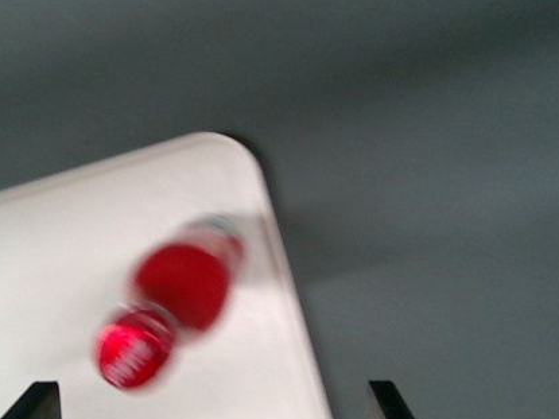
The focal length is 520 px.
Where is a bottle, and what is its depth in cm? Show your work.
Pixel: (178, 286)
Opposite edges: (136, 265), (197, 333)
Apparent size = sqrt((197 - 136)^2 + (333 - 265)^2) = 91 px
Real size ≈ 4.5 cm
Depth = focal length * real size / apparent size = 520 * 4.5 / 91 = 25.7 cm
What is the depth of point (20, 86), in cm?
35.0
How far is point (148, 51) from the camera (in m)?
0.343
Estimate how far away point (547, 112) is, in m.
0.336
